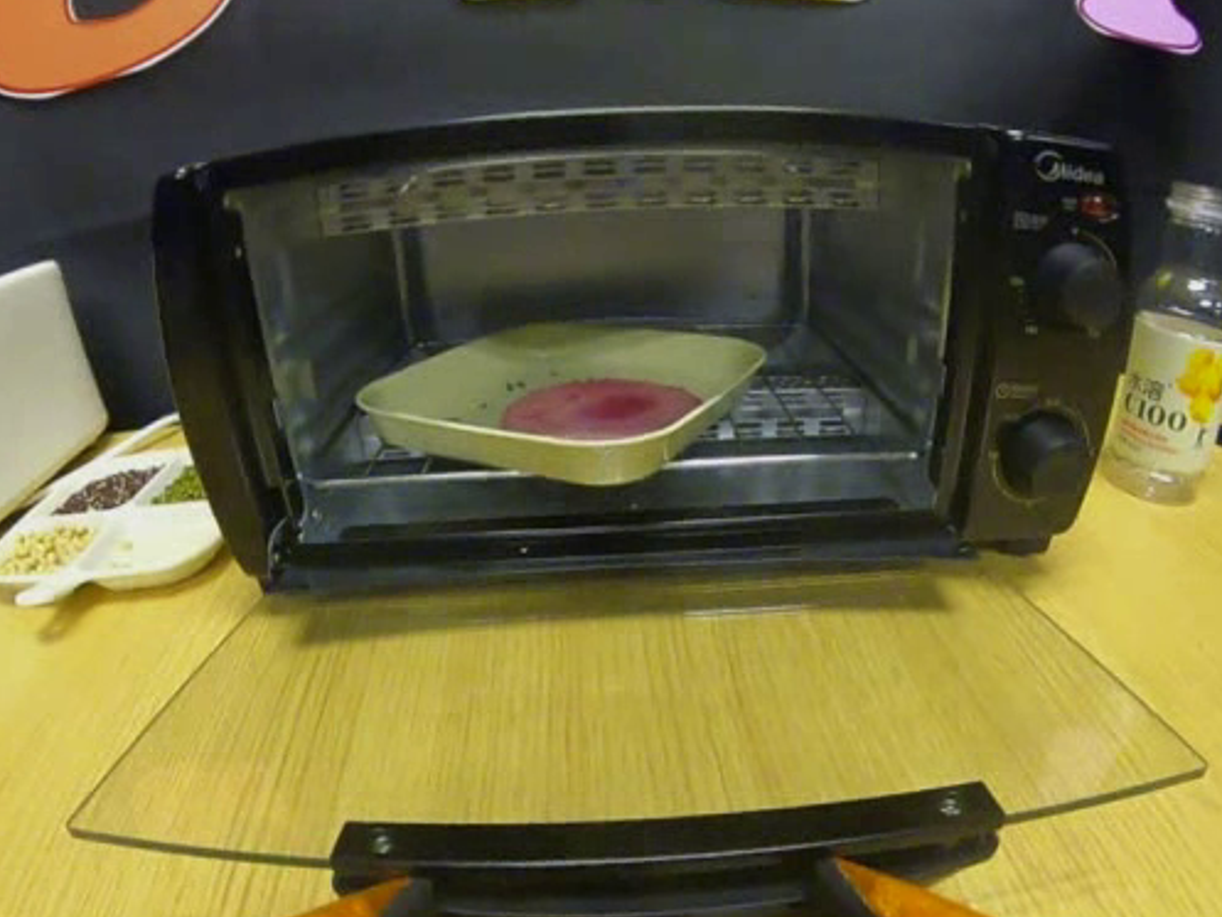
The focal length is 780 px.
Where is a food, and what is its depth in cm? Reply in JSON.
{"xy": [606, 404], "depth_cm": 32.5}
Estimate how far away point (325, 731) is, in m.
0.253
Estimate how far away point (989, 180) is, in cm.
22.1
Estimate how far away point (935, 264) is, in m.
0.261
